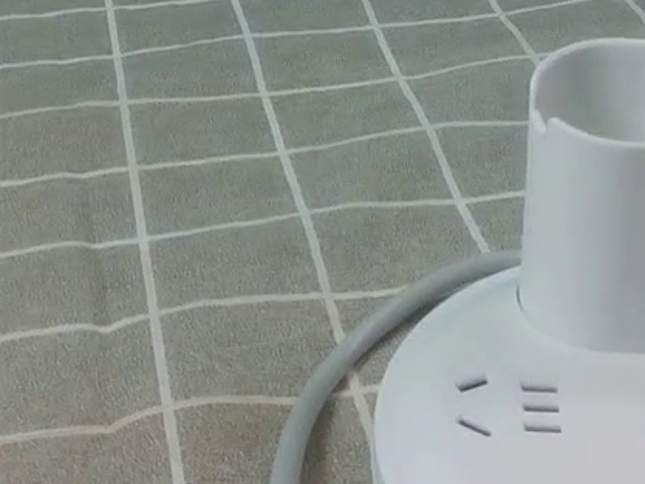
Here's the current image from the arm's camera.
Q1. How far into the scene is the point at 53,20, counting from the camera?
(a) 30cm
(b) 18cm
(c) 52cm
A1. (c)

Q2. Answer this for the image: the point at 311,48 closer to the camera than the point at 384,178?
(a) No
(b) Yes
A2. (a)

Q3. From the camera, how far is the point at 409,116?
(a) 69cm
(b) 106cm
(c) 45cm
A3. (c)

